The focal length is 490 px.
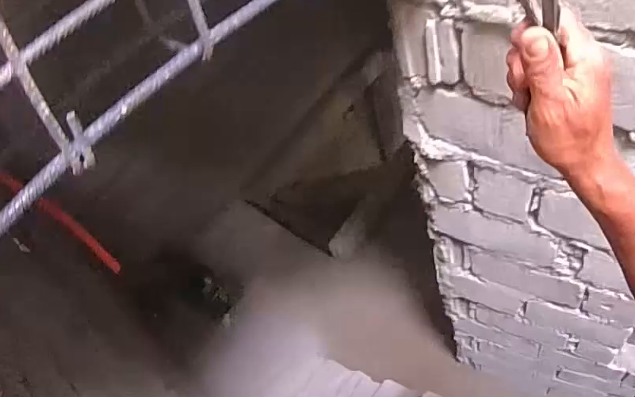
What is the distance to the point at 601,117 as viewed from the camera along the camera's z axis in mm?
289

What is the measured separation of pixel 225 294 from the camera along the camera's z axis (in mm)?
3194

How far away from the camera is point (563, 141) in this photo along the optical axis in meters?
0.29

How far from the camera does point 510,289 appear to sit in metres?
1.57
